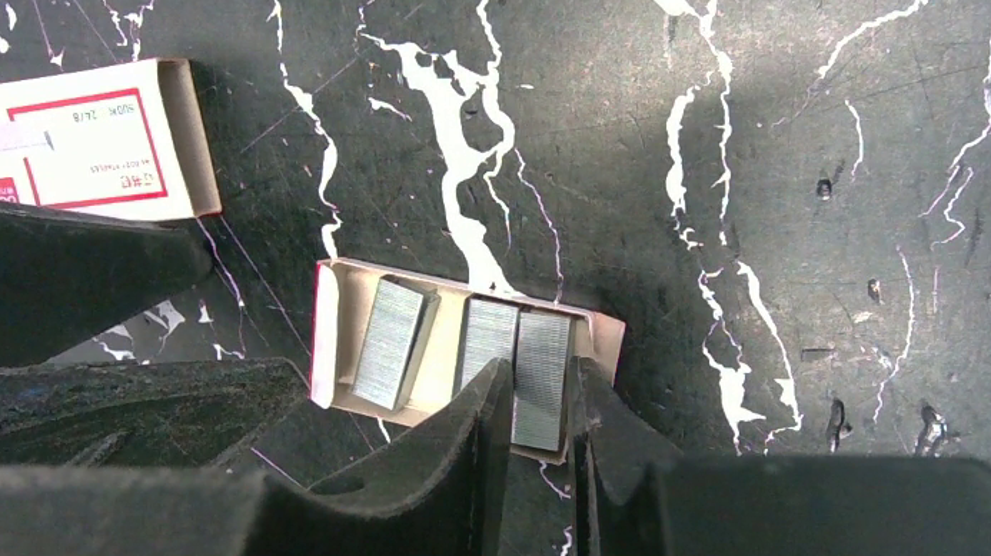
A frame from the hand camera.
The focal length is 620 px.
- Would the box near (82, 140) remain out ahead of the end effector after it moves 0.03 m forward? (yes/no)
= yes
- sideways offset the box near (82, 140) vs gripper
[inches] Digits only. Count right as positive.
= -4.6
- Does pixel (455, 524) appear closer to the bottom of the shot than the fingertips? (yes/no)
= yes
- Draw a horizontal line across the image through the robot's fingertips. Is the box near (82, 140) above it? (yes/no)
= yes
